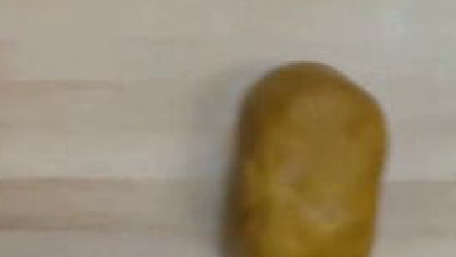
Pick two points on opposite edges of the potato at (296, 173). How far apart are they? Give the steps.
Real size ≈ 5.3 cm
Opposite edges: (236, 168), (380, 180)
Size in the image = √((380 - 236)² + (180 - 168)²) = 144 px
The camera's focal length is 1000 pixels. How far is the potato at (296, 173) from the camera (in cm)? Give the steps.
Distance from the camera = focal length × real size / size in the image = 1000 × 5.3 / 144 = 36.8 cm
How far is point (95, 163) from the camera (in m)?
0.437
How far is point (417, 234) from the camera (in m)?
0.413
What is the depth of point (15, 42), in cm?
46.2
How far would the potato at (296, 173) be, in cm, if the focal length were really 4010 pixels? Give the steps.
Distance from the camera = focal length × real size / size in the image = 4010 × 5.3 / 144 = 147.6 cm
